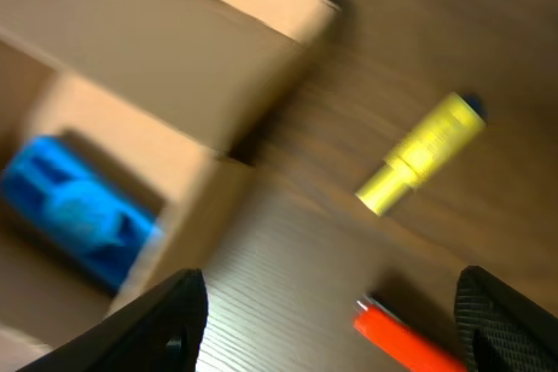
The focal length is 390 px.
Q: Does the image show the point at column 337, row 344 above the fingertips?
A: no
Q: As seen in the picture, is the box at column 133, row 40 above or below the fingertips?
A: above
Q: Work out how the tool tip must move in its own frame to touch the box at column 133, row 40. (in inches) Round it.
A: left by 5, up by 1, forward by 7
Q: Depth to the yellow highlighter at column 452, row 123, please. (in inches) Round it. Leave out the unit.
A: 12
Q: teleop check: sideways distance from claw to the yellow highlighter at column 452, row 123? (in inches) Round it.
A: right by 4
